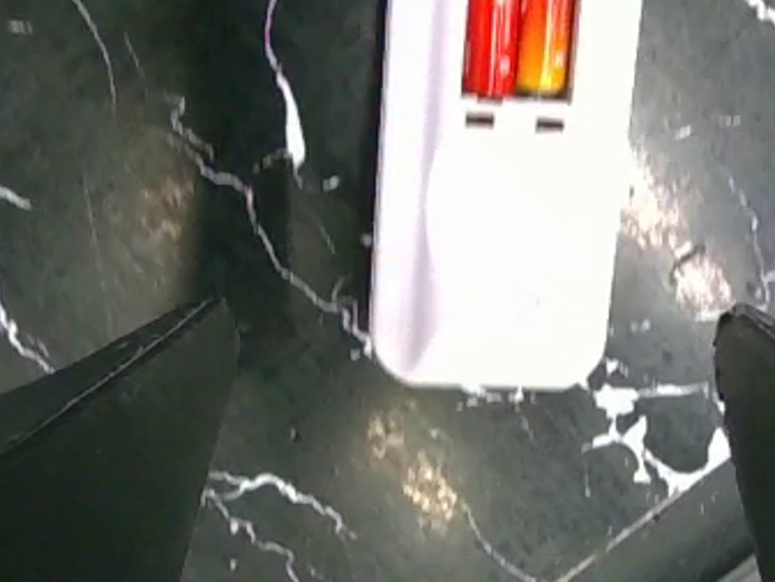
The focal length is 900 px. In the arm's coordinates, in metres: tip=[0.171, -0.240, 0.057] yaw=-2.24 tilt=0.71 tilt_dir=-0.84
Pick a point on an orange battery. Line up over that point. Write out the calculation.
Orange battery: at (490, 70)
Where the gripper would land: (448, 279)
Offset right in the image ≈ 0.007 m
Offset up in the image ≈ 0.041 m
Image right, in the arm's axes = (cos(yaw), sin(yaw)) = (cos(-2.24), sin(-2.24)) = (-0.620, -0.784)
Image up, in the arm's axes = (-sin(yaw), cos(yaw)) = (0.784, -0.620)
Move = offset right × image right + offset up × image up = 0.007 × (-0.620, -0.784) + 0.041 × (0.784, -0.620) = (0.028, -0.031) m
Target = tip + move = (0.171, -0.240) + (0.028, -0.031) = (0.199, -0.271) m
Length of the move = √(0.028² + (-0.031)²) = 0.042 m
Lined up before the move (within 0.02 m)? 0.042 ≥ 0.02, so no
